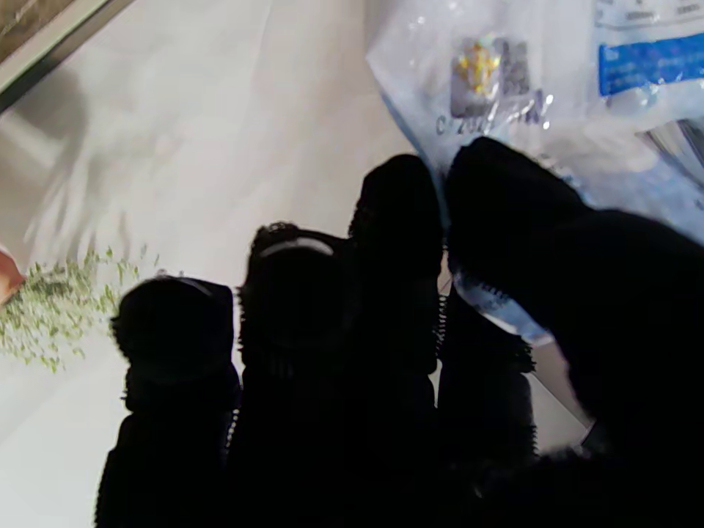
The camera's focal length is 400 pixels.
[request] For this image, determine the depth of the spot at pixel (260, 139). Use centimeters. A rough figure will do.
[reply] 62
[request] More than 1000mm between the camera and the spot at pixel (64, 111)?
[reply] no
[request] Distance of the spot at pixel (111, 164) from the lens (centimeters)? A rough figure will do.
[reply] 56
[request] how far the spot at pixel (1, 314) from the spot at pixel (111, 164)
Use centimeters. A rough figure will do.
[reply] 24
